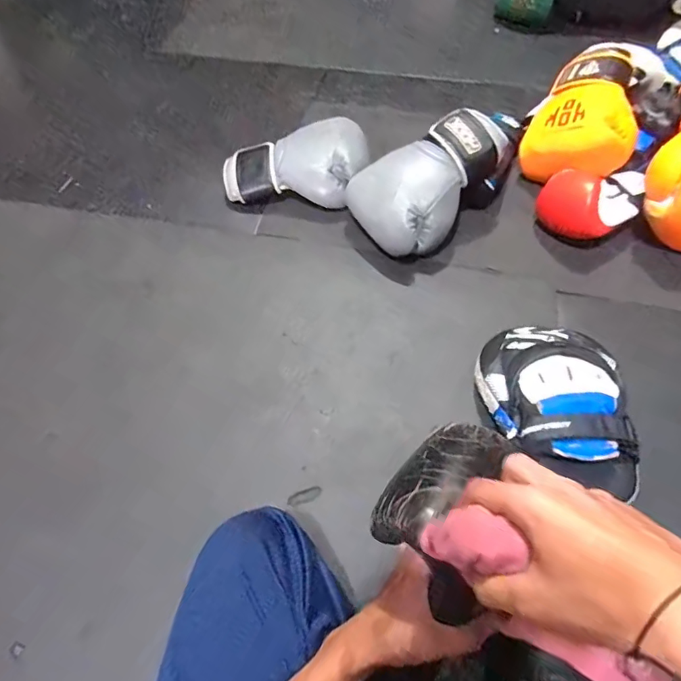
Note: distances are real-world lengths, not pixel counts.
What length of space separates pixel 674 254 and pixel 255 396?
0.76 m

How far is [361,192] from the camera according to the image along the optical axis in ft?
2.73

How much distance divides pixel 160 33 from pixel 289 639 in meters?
1.35

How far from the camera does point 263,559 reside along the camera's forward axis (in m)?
0.48

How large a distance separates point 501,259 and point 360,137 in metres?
0.35

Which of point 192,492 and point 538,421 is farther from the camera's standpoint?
point 192,492

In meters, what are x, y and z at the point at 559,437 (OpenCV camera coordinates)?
(0.249, 0.110, 0.549)

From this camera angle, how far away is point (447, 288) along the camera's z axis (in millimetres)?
804

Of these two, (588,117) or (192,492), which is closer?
(192,492)

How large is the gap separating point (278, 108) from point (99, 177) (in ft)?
1.45

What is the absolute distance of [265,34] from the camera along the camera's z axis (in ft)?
4.38

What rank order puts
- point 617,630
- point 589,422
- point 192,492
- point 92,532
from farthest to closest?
point 192,492, point 92,532, point 589,422, point 617,630

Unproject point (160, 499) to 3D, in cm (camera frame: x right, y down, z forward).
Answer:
(-26.1, 23.0, 69.7)

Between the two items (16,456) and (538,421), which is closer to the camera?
(538,421)

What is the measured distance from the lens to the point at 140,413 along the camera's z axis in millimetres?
705

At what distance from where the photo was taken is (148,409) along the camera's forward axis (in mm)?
710

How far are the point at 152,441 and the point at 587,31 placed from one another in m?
1.50

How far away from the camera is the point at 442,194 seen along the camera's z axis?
0.78 meters

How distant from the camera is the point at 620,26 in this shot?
1.30 meters

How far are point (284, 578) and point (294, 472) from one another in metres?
0.18

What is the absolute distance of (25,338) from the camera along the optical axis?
823 mm

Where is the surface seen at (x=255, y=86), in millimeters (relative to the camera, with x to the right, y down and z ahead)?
(-202, -603, 1146)

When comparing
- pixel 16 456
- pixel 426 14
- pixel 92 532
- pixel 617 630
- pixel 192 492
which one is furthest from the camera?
pixel 426 14
